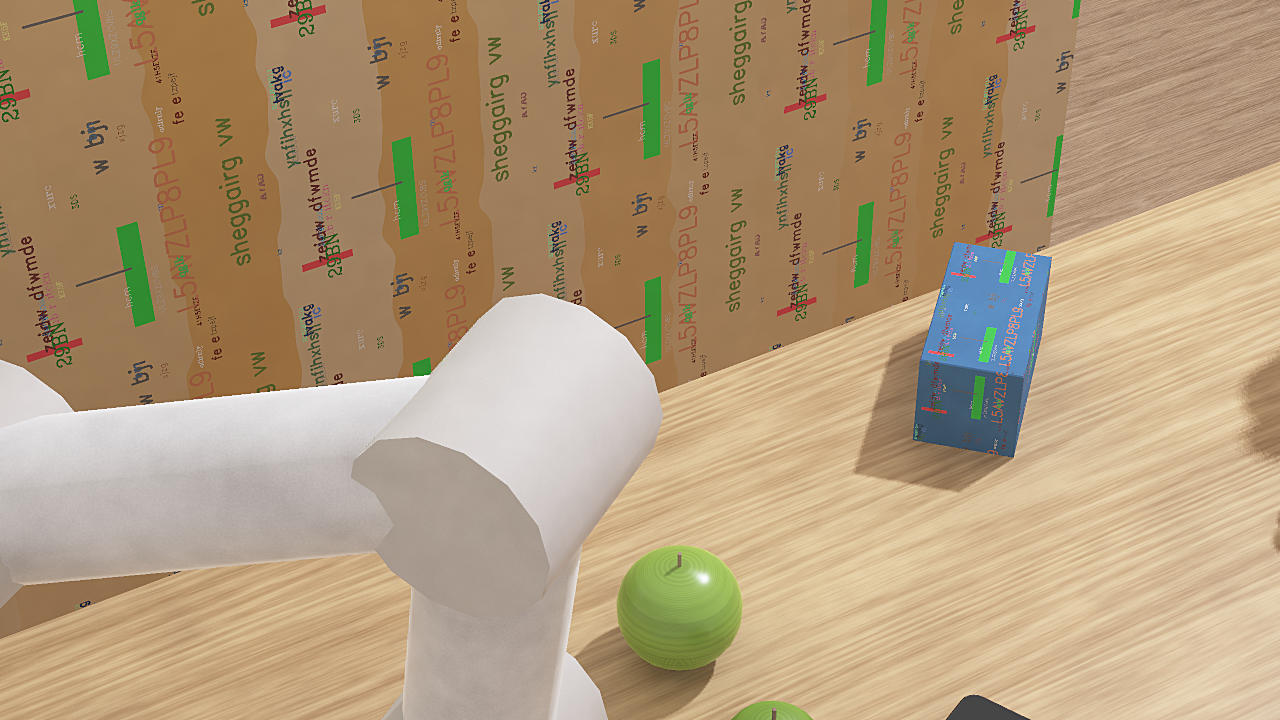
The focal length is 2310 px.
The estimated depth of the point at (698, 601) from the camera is 1.36 m.
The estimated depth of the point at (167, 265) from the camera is 1.72 m.
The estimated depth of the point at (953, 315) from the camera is 1.55 m.
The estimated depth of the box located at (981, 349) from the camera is 1.52 m.
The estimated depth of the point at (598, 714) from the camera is 1.21 m.
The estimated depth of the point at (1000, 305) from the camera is 1.56 m.
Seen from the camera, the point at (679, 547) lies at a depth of 1.39 m.
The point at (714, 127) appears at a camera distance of 1.92 m.
